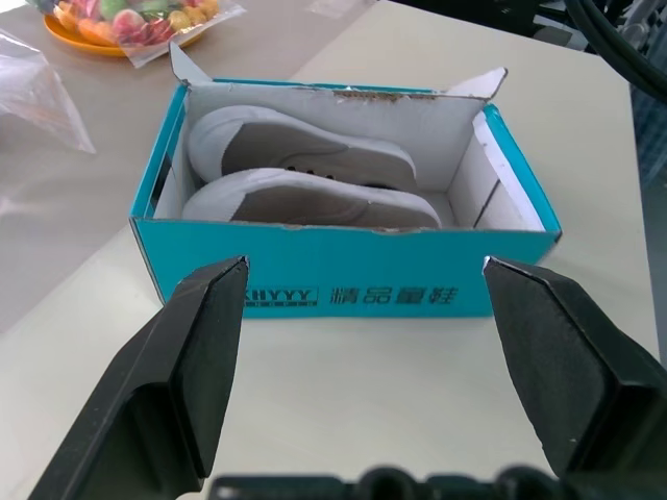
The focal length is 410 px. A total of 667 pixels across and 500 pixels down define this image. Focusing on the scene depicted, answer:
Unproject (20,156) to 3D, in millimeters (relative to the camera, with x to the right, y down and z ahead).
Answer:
(-234, -70, 302)

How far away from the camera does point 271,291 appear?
8.46 inches

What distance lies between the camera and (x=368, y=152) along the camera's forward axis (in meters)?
0.254

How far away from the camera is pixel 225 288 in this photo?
0.084 m

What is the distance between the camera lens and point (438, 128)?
27.6 cm

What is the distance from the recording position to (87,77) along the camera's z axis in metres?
0.379

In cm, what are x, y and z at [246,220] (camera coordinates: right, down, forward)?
(-4.6, -1.6, 21.5)

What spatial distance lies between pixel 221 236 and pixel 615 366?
0.154 metres

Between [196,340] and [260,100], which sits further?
[260,100]

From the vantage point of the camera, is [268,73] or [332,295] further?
[268,73]

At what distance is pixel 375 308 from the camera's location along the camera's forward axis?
0.234 m

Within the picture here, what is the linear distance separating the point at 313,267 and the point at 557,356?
0.459 feet

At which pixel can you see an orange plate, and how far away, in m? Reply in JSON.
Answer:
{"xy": [96, 47], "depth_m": 0.375}

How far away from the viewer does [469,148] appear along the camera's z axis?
0.281 meters

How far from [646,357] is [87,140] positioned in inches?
14.36

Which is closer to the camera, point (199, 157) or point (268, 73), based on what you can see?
point (199, 157)

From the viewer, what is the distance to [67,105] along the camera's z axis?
33.0 cm

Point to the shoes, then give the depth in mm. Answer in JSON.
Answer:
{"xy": [312, 180], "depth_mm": 210}

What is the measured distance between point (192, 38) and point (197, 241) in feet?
1.078
